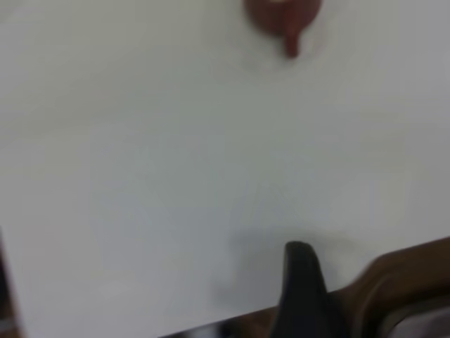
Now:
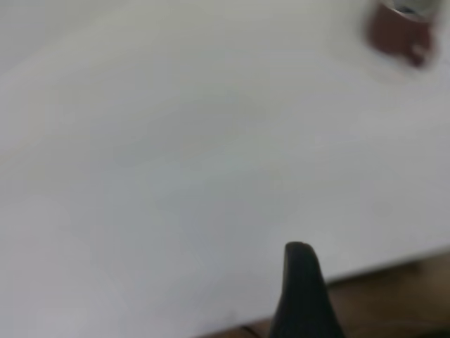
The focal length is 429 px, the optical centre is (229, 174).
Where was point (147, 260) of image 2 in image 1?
[183, 234]
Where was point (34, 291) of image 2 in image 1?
[69, 266]
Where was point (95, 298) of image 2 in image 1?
[131, 274]
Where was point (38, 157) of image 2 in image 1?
[59, 123]
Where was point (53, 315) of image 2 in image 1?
[90, 290]
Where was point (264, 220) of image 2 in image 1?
[309, 190]
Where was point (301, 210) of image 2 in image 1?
[352, 178]
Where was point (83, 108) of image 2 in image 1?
[102, 65]
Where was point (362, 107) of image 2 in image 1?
[425, 53]
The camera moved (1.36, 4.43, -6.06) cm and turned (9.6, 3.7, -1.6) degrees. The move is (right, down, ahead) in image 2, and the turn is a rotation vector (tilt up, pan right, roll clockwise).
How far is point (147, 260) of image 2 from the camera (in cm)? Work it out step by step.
In image 1: (183, 234)
Lens distortion: small
Corrected for the turn = (183, 234) rotated by (-9.6, -3.7, 1.6) degrees = (150, 309)
Parallax in y = 309 - 260 = 49 px
Pixels from centre = 309 - 174 = 135 px
Depth = (focal length × move down - pixels from centre × move ahead) / parallax = (429 × 4.43 - 135 × (-6.06)) / 49 = (1900.47 - (-818.1)) / 49 = 2718.57 / 49 = 55.5 cm
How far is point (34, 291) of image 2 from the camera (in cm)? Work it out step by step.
In image 1: (69, 266)
Lens distortion: small
Corrected for the turn = (69, 266) rotated by (-9.6, -3.7, 1.6) degrees = (23, 343)
Parallax in y = 343 - 291 = 52 px
Pixels from centre = 343 - 174 = 169 px
Depth = (focal length × move down - pixels from centre × move ahead) / parallax = (429 × 4.43 - 169 × (-6.06)) / 52 = (1900.47 - (-1024.14)) / 52 = 2924.61 / 52 = 56.2 cm
